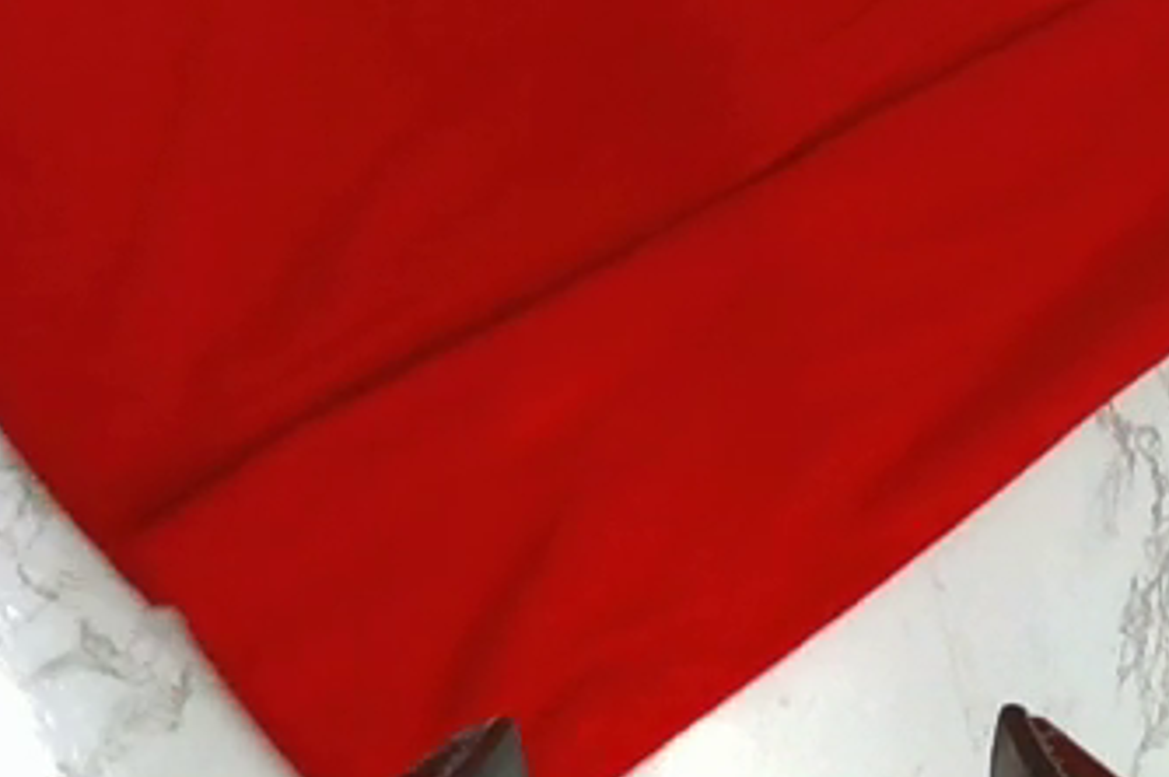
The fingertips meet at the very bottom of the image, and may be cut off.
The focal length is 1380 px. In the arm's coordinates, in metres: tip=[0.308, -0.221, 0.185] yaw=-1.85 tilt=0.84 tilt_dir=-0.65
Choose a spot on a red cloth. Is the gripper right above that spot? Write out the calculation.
Red cloth: at (516, 208)
Spot straight below the gripper: (470, 589)
Gap right in the picture: about 0.011 m
Gap up in the picture: about 0.083 m
Picture right, in the arm's axes = (cos(yaw), sin(yaw)) = (cos(-1.85), sin(-1.85)) = (-0.276, -0.961)
Picture up, in the arm's axes = (-sin(yaw), cos(yaw)) = (0.961, -0.276)
Move = gap right * picture right + gap up * picture up = 0.011 * (-0.276, -0.961) + 0.083 * (0.961, -0.276) = (0.077, -0.033) m
Target = tip + move = (0.308, -0.221) + (0.077, -0.033) = (0.385, -0.254) m
Distance to move = sqrt(0.077^2 + (-0.033)^2) = 0.084 m
Lined up (within 0.02 m)? 0.084 >= 0.02, so no
